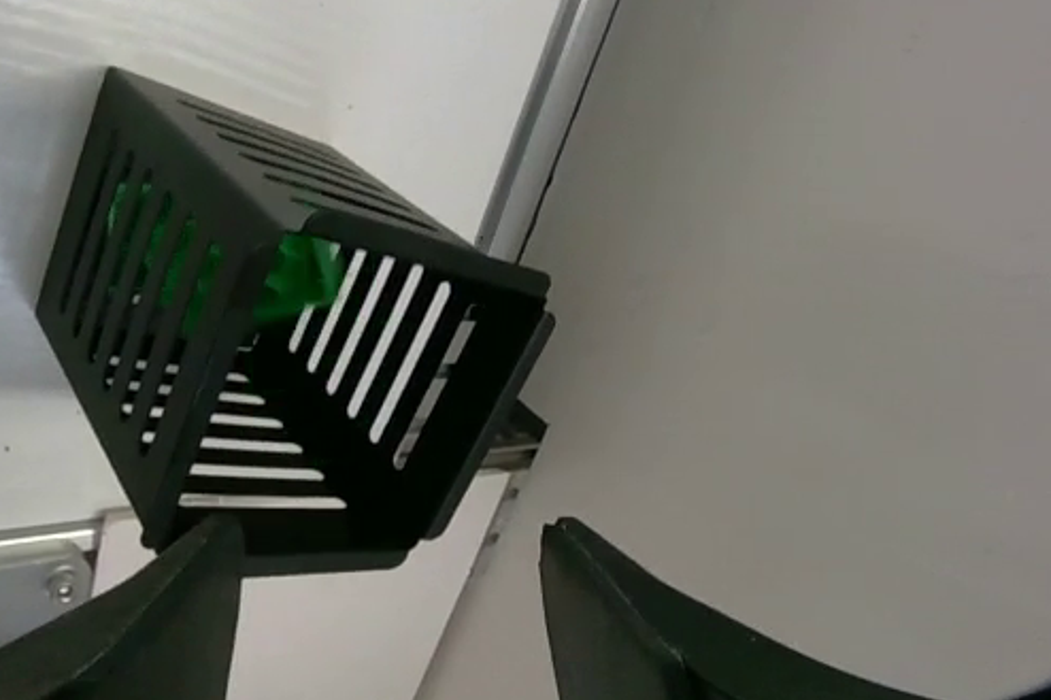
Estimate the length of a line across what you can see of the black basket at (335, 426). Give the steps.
Physical size ~ 12.8 cm
Opposite edges: (46, 275), (490, 437)
Size in pixels = sqrt((490 - 46)**2 + (437 - 275)**2) = 473 px
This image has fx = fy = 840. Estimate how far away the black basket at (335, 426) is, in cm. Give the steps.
Depth = focal length * physical size / size in pixels = 840 * 12.8 / 473 = 22.7 cm
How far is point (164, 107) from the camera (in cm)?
19.6
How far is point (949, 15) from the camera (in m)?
0.253
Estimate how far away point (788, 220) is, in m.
0.298
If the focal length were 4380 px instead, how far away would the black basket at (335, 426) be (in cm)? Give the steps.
Depth = focal length * physical size / size in pixels = 4380 * 12.8 / 473 = 118.5 cm
